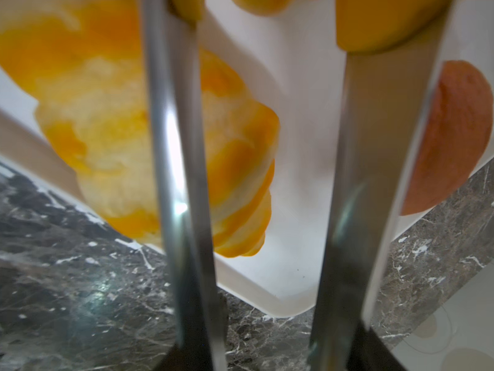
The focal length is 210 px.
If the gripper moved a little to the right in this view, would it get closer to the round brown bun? Yes.
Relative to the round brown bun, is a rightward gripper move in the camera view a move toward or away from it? Toward.
